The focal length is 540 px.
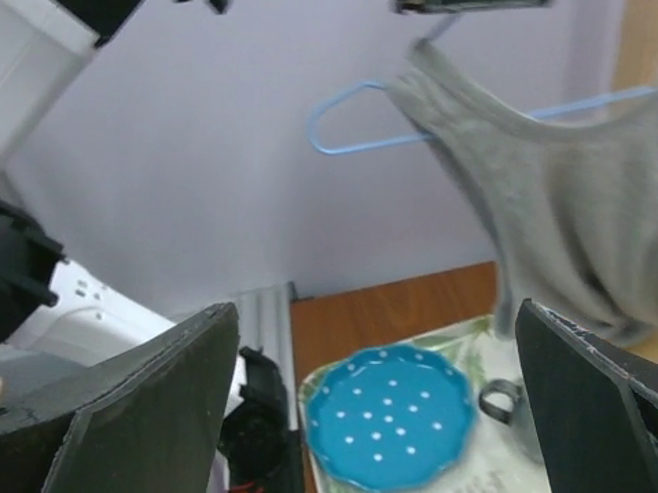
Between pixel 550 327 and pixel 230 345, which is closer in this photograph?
pixel 550 327

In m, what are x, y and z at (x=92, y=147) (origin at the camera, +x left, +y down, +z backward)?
(0.289, -0.122, -0.692)

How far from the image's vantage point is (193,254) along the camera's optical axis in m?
0.805

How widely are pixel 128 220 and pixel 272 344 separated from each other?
259 mm

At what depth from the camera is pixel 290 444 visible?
0.617 metres

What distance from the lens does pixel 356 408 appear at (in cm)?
64.2

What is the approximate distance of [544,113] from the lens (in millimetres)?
721

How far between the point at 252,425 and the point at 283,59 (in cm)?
41.1

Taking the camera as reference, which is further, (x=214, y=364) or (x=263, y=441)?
(x=263, y=441)

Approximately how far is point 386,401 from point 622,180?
0.376 m

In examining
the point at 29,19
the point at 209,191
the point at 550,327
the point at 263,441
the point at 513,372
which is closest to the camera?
the point at 550,327

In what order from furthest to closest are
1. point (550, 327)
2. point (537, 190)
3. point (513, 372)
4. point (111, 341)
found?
point (513, 372) > point (111, 341) > point (537, 190) > point (550, 327)

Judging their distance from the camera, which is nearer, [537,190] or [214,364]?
[214,364]

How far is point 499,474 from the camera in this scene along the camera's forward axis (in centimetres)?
55.1

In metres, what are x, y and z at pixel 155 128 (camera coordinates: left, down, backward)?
(0.211, -0.145, -0.684)

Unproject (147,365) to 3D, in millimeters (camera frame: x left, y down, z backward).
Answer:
(32, 22, -100)

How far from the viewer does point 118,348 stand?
1.480 feet

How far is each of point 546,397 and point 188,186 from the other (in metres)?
0.672

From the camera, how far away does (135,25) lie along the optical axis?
1.998 feet

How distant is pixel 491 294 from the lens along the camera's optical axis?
2.508 ft

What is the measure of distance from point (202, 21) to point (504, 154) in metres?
0.401

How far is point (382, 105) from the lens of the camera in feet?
2.274
